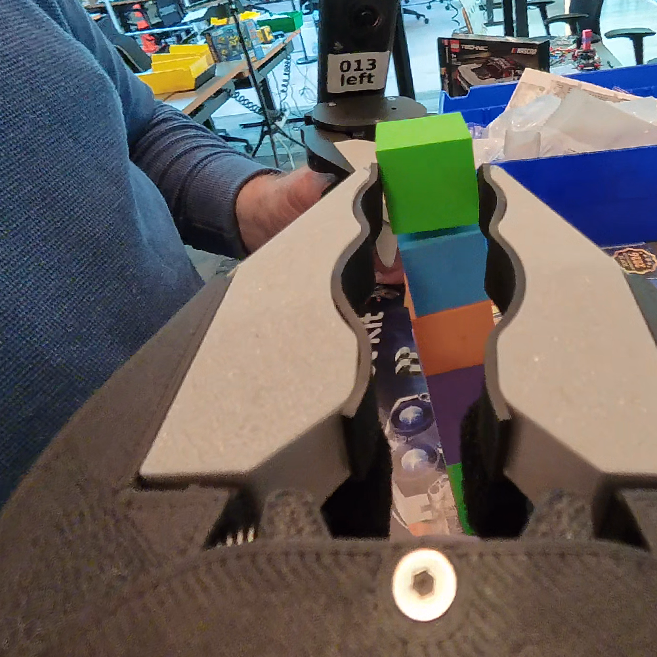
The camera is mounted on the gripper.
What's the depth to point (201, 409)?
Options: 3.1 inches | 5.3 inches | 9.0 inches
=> 3.1 inches
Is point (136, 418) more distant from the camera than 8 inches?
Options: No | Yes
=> No
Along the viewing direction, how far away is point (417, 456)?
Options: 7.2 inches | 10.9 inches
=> 10.9 inches
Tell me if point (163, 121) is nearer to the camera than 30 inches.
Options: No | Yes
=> Yes
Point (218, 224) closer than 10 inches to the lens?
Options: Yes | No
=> No
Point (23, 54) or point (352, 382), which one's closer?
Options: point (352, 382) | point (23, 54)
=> point (352, 382)
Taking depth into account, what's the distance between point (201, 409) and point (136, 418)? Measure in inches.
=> 0.3 inches.
